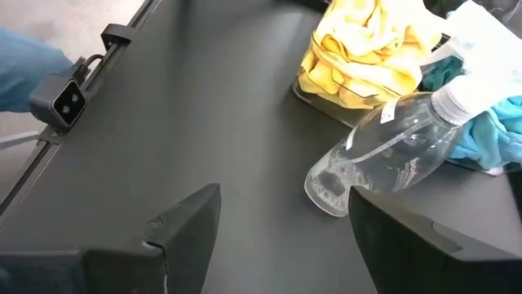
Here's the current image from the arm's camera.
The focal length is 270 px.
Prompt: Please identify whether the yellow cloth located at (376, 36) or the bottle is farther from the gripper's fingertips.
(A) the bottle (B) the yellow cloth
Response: (B)

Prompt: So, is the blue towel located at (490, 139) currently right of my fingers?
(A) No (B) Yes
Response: (B)

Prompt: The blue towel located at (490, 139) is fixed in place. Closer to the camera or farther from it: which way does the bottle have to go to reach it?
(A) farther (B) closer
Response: (A)

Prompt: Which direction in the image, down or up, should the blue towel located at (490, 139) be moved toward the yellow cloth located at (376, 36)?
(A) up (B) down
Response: (A)

